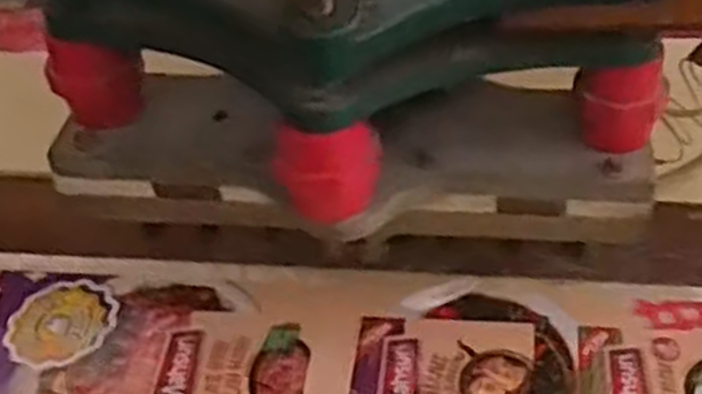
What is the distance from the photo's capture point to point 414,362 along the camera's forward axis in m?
0.461

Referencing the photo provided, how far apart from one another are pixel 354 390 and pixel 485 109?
14.6 centimetres

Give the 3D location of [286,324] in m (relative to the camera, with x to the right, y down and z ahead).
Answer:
(-0.032, 0.064, 0.484)

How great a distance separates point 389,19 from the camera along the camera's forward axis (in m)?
0.334

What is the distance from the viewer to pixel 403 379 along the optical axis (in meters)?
0.454

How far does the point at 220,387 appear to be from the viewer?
0.462 metres

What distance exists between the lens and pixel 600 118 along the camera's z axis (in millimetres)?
394

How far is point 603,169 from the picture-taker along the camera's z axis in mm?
388

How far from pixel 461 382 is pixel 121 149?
18.6 centimetres

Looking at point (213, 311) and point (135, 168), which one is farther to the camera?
point (213, 311)

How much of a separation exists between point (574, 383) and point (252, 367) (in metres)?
0.156

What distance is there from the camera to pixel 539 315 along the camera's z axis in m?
0.477

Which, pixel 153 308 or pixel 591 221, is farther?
pixel 153 308

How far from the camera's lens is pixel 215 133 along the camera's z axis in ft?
1.447

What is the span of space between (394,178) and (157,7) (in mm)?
116

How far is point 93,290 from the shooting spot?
1.708 ft

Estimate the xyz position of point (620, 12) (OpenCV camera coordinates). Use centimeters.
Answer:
(10.1, -6.9, 35.3)

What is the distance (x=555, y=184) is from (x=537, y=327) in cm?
10.3

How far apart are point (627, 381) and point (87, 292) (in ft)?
0.924

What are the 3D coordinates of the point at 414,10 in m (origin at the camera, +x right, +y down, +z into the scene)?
(0.023, -0.065, 0.337)
